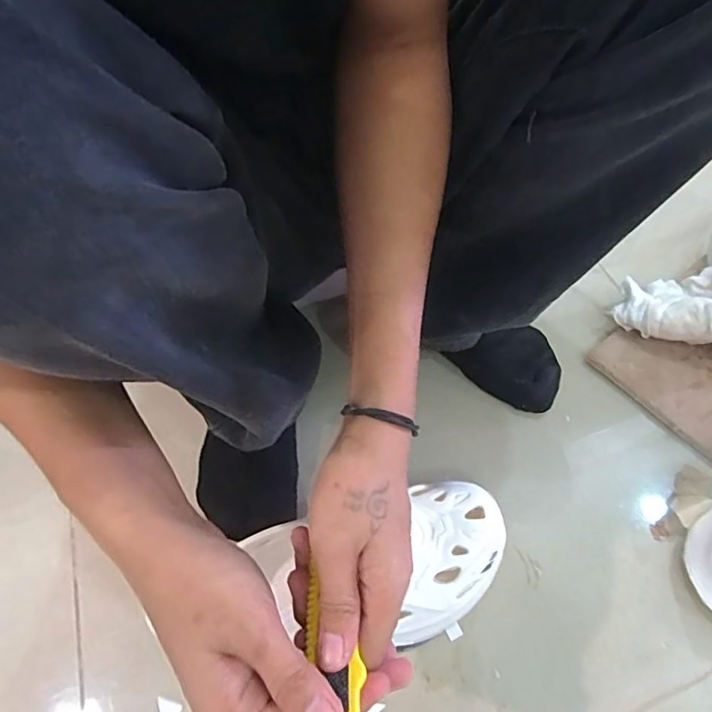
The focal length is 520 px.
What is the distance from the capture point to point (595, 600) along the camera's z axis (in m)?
0.39

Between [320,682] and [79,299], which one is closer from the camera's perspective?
[79,299]

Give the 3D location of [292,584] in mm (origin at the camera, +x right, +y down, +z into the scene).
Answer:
(-31, 124, 279)

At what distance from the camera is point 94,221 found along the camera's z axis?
17.5 centimetres

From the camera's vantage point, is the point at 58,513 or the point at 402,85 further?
the point at 58,513

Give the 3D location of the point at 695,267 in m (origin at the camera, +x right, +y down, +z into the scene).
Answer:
(0.386, -0.100, 0.540)

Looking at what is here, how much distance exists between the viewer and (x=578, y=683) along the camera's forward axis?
354 mm

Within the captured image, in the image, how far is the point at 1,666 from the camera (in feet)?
1.48

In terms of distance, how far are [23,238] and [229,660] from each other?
0.18m

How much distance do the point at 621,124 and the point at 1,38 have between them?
0.790 feet

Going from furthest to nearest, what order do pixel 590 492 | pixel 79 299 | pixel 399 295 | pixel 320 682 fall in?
1. pixel 590 492
2. pixel 399 295
3. pixel 320 682
4. pixel 79 299

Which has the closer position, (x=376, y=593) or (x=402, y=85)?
(x=376, y=593)

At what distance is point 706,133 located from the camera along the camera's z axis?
241 mm

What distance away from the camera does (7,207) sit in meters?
0.16

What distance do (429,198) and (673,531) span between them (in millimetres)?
345

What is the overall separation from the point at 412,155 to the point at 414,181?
0.01 meters

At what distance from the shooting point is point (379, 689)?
24.3cm

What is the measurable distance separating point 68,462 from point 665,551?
43.2cm

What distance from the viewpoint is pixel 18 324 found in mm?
181

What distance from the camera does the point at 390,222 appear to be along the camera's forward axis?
0.950ft

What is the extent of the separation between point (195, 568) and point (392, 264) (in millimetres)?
176

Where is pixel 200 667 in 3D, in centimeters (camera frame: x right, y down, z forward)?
(-6.4, 13.5, 22.8)

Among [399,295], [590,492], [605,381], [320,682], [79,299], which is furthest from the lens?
[605,381]
